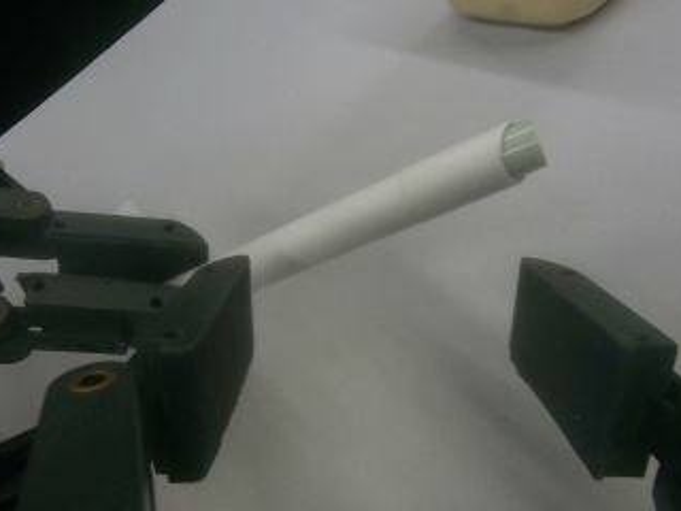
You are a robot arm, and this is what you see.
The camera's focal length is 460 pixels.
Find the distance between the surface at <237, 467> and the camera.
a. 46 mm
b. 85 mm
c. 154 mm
c.
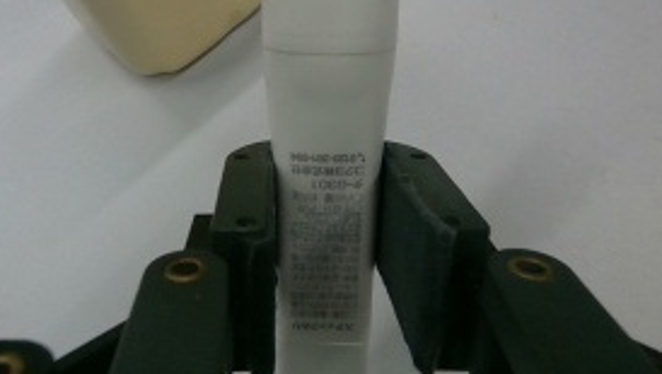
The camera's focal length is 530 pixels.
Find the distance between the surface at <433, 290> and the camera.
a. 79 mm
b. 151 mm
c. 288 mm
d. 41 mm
a.
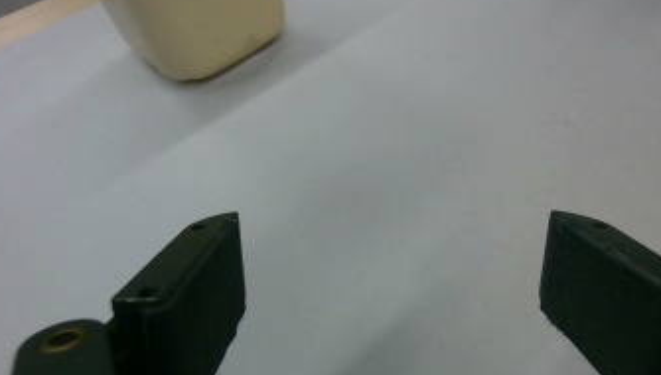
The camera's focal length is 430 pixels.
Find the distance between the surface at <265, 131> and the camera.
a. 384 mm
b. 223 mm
b.
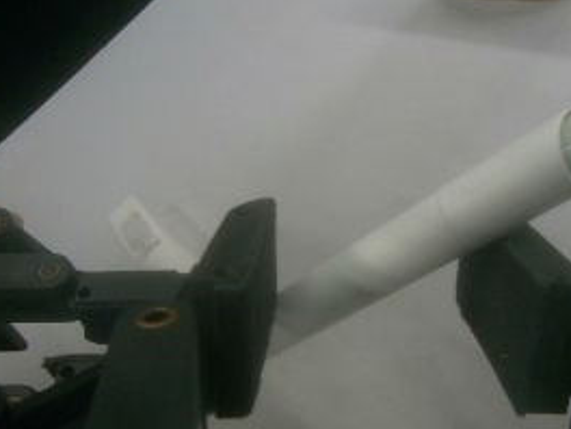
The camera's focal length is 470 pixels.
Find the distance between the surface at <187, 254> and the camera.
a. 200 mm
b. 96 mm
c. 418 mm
a.
